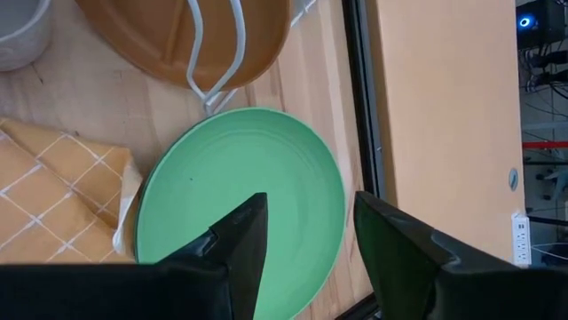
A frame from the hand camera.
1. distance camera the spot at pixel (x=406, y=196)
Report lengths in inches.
22.6 inches.
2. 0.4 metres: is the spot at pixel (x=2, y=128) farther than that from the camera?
No.
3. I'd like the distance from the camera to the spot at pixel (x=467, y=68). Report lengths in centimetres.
72.8 centimetres.
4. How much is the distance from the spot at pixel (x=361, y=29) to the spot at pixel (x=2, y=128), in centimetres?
46.7 centimetres.
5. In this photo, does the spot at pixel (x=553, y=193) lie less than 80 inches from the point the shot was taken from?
No.
